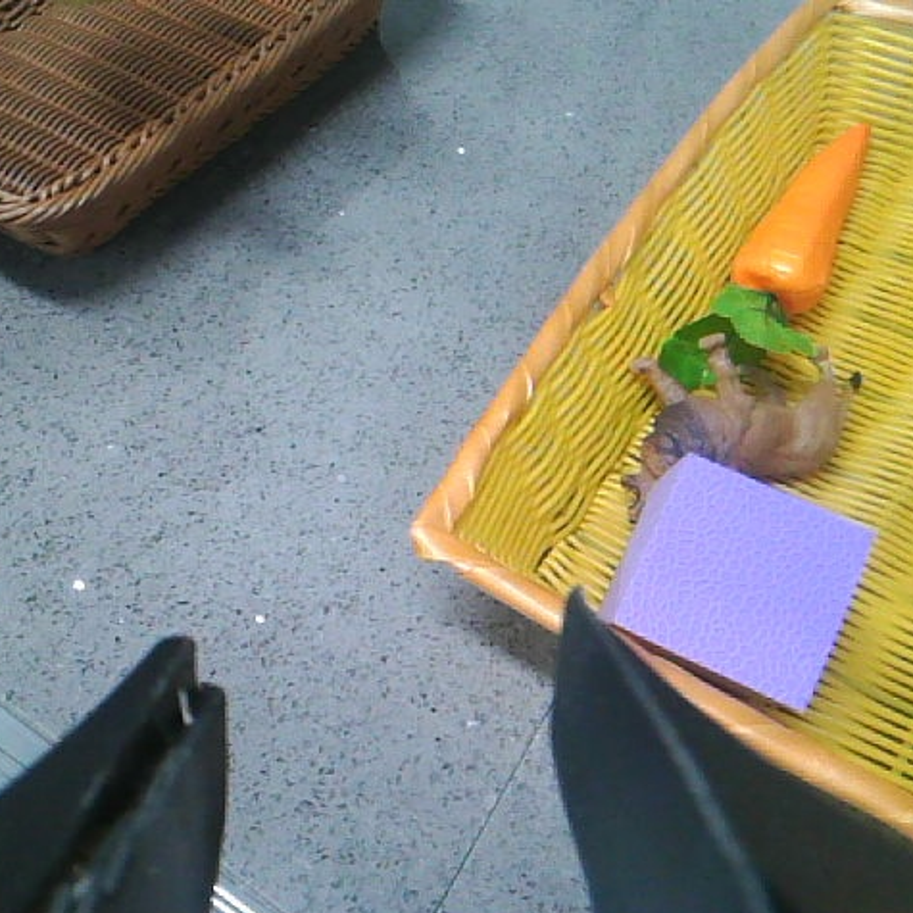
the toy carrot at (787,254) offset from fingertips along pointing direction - 32.1cm
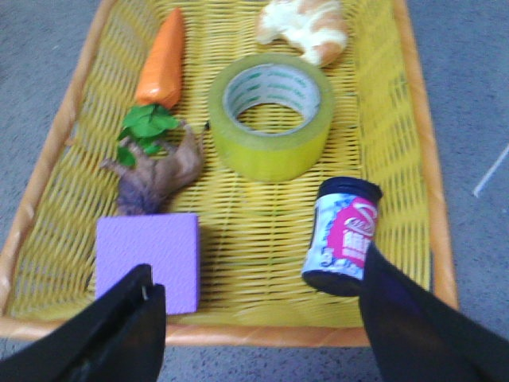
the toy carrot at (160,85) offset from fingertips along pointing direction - 27.5cm
